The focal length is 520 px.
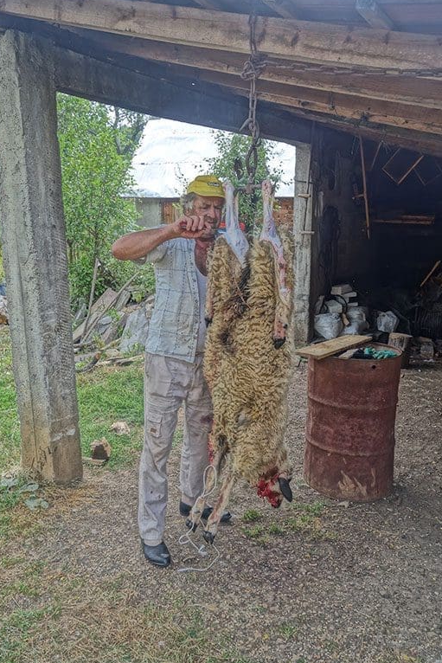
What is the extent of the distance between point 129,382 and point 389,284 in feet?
19.4

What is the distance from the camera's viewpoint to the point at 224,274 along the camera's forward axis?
8.48 feet

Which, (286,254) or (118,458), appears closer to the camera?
(286,254)

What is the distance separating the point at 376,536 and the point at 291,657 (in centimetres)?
121

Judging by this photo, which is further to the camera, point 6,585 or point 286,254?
point 6,585

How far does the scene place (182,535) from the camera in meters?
3.35

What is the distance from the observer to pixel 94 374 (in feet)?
22.3

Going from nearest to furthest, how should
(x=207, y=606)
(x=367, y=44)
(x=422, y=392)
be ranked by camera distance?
(x=367, y=44) → (x=207, y=606) → (x=422, y=392)

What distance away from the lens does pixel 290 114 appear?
20.6 ft

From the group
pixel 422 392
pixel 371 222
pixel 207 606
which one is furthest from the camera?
pixel 371 222

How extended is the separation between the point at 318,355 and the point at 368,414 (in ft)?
1.89

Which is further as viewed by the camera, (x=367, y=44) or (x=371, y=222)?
(x=371, y=222)

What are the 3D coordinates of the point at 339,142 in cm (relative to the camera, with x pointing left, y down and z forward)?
(-179, -286, 794)

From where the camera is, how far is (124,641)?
2.53 m

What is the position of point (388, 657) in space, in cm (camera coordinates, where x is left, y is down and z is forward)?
(-79, 154, 245)

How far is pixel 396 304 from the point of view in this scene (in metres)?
8.91

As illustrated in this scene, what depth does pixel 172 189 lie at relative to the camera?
46.1ft

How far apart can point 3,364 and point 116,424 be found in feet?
9.71

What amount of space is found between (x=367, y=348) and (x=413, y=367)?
3891 millimetres

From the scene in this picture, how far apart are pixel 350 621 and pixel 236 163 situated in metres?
2.37

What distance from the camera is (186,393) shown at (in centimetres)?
308

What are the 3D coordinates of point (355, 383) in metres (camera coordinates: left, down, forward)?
(-0.95, 0.37, 3.68)

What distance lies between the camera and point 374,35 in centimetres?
232
